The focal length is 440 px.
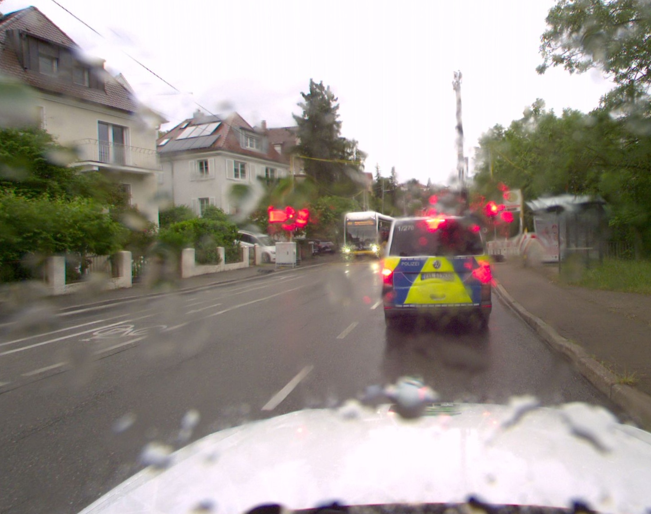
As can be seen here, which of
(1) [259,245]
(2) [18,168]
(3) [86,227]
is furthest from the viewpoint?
(1) [259,245]

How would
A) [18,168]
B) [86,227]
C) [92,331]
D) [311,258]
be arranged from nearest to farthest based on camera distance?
[92,331]
[86,227]
[18,168]
[311,258]

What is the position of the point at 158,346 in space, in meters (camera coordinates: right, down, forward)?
(-2.30, 1.27, 7.08)

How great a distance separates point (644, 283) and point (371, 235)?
23.3 metres

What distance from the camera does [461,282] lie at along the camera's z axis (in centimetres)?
680

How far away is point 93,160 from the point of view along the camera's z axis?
23996 mm

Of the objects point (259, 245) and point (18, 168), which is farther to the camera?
point (259, 245)

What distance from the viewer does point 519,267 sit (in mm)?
17319

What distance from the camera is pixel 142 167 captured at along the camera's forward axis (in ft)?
82.7

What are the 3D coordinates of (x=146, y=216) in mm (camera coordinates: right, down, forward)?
(-9335, -2236, 26442)

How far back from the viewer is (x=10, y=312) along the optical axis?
11.0 m

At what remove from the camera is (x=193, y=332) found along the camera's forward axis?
802 centimetres

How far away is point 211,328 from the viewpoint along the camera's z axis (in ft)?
27.6

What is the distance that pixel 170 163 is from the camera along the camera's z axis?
128 ft

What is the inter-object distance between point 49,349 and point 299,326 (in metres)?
3.50

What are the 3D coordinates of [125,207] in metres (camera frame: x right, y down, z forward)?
(-8.96, -2.34, 22.82)

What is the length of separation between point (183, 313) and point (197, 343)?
301 centimetres

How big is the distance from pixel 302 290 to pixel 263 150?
30.2 meters

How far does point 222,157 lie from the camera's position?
121 ft

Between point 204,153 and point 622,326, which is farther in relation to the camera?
point 204,153

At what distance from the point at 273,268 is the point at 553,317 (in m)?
18.4

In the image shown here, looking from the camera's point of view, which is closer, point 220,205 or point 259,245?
point 259,245

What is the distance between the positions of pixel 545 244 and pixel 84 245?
16.6 metres
